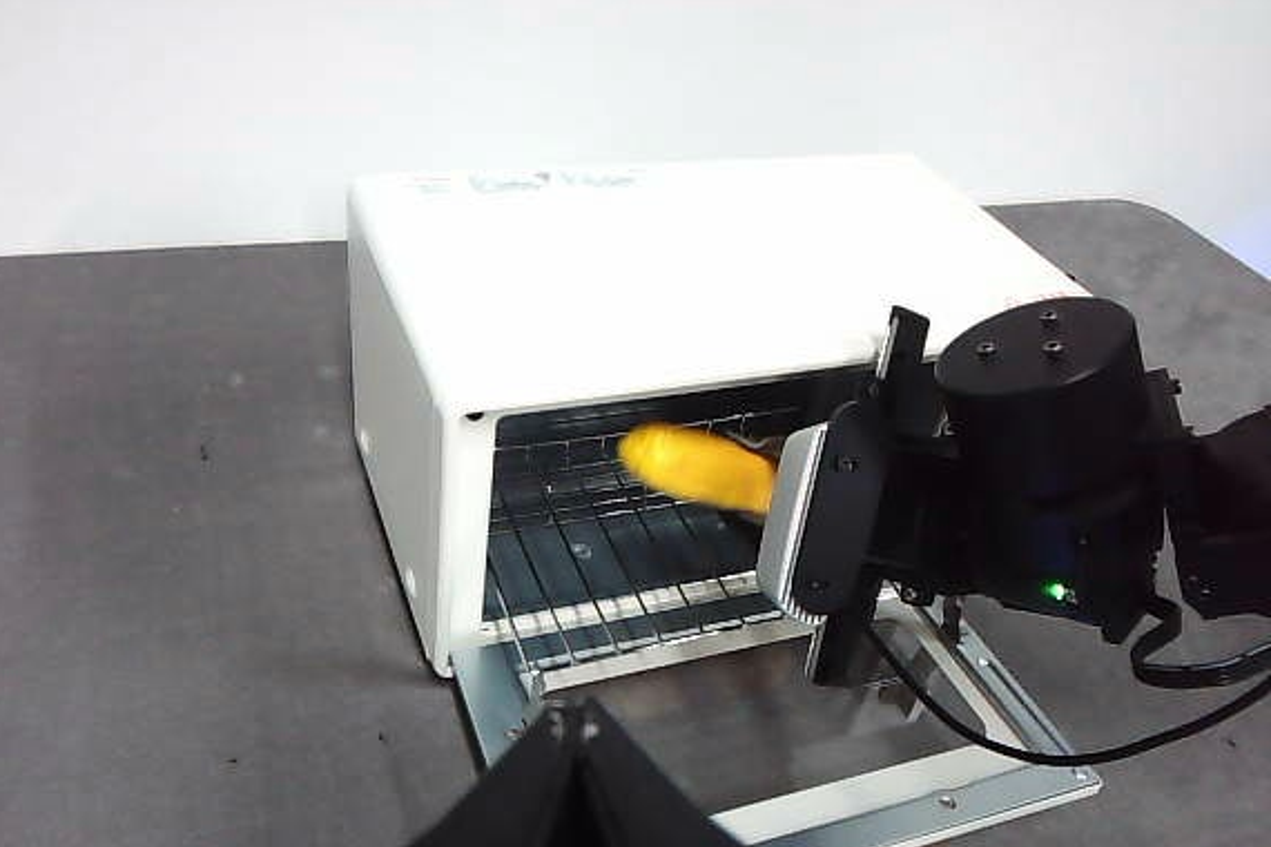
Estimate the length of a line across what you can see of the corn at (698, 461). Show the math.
Physical size ≈ 3.3 cm
Opposite edges: (687, 500), (708, 430)
Size in the image = √((708 - 687)² + (500 - 430)²) = 73 px
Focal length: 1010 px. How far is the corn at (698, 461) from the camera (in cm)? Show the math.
Distance = focal length · physical size / size in the image = 1010 · 3.3 / 73 = 45.7 cm
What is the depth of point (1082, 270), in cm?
97.1
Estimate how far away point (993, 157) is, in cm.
101.7
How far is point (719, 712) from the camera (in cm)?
55.2
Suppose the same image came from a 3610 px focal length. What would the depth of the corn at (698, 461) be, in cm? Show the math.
Distance = focal length · physical size / size in the image = 3610 · 3.3 / 73 = 163.2 cm
